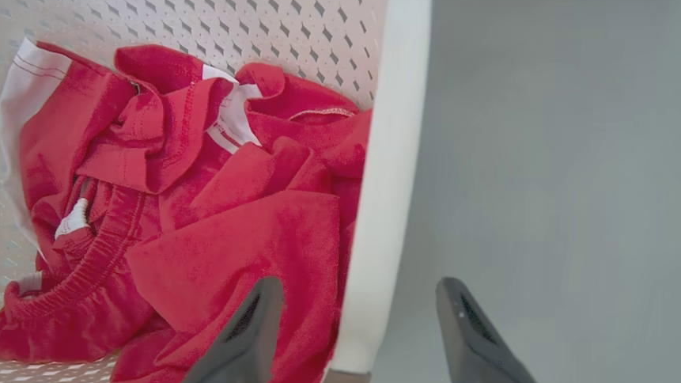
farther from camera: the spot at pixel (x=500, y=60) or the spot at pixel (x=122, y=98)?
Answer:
The spot at pixel (x=122, y=98)
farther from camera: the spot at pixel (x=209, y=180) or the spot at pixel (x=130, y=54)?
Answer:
The spot at pixel (x=130, y=54)
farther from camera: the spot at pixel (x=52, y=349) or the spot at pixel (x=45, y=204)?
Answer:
The spot at pixel (x=45, y=204)
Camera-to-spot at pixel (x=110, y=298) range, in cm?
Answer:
18.9 cm
